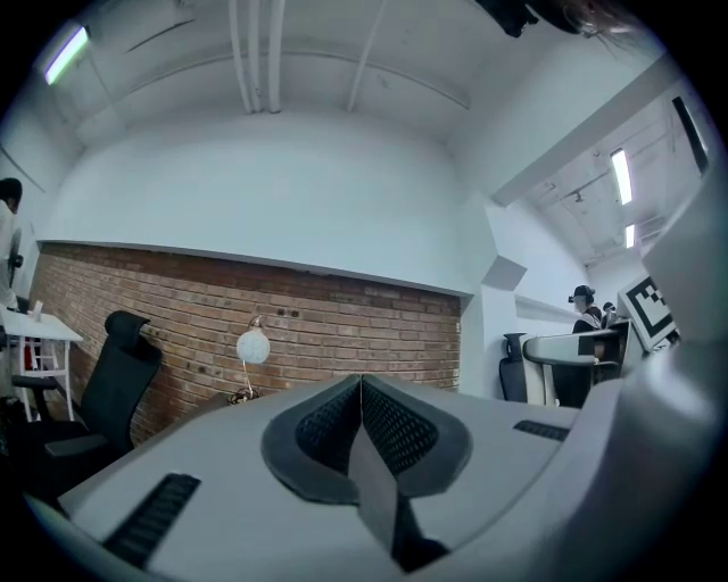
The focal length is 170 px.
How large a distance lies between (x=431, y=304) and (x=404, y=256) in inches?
14.84

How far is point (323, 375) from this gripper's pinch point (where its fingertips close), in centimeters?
80.8

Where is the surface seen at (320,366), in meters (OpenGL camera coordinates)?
(-0.200, -0.374, -0.811)

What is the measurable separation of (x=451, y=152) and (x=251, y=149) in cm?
185.7

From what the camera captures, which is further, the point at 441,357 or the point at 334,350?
the point at 441,357

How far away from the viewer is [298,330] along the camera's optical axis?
2.704ft

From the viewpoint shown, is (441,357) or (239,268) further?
(441,357)

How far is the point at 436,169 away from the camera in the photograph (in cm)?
124.3

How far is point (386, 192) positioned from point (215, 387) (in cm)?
146.9

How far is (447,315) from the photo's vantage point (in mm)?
1075

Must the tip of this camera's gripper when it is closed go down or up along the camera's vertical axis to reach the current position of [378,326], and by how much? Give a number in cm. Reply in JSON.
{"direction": "down", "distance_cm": 13.9}

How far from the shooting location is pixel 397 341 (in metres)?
0.943

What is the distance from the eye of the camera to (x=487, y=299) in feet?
3.139

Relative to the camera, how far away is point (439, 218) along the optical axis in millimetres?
1082

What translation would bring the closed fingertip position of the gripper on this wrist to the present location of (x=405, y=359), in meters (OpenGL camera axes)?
(0.252, -0.336, -0.821)

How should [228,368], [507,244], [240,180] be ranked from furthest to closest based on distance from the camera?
[507,244] > [240,180] > [228,368]

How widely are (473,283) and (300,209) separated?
114.2 cm

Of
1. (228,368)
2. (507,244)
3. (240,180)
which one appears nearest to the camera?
(228,368)

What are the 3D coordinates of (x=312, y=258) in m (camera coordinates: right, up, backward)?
(-0.225, 0.158, -0.783)

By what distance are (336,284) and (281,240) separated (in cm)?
36.0

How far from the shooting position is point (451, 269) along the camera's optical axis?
0.998 m

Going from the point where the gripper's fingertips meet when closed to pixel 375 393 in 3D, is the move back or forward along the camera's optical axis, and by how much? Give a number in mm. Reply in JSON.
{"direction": "back", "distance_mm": 18}

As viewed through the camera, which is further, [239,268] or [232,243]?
[239,268]

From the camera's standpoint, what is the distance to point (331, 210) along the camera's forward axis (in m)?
0.868

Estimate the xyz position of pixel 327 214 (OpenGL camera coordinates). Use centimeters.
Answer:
(-17.5, 41.4, -85.6)

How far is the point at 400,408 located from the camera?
0.072 m

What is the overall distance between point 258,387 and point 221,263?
681 millimetres
